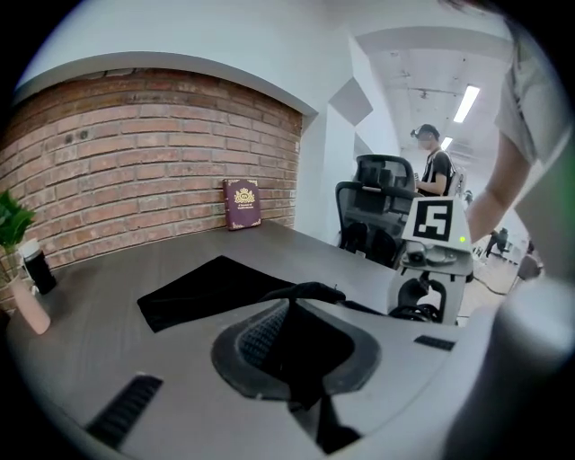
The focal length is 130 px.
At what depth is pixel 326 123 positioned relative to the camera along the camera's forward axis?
25.44 inches

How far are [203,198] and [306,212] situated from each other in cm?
61.0

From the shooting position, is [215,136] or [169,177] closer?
[169,177]

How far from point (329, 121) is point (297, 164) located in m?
0.332

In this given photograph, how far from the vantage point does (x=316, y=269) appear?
362mm

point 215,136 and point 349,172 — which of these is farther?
point 349,172

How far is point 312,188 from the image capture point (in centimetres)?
81.8

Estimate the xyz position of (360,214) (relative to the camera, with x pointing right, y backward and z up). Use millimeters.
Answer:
(418, -733, 94)

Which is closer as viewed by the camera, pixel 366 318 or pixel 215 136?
pixel 366 318

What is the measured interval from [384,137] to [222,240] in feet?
7.605

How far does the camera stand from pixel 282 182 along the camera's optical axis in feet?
2.629

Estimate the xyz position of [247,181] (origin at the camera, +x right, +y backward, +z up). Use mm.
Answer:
(-191, -589, 224)

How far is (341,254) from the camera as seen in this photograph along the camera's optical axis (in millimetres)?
446

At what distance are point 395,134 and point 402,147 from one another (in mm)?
1030

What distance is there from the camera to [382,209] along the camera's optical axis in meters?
0.598

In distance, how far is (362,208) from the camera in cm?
70.2

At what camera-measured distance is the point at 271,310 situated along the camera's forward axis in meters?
0.090
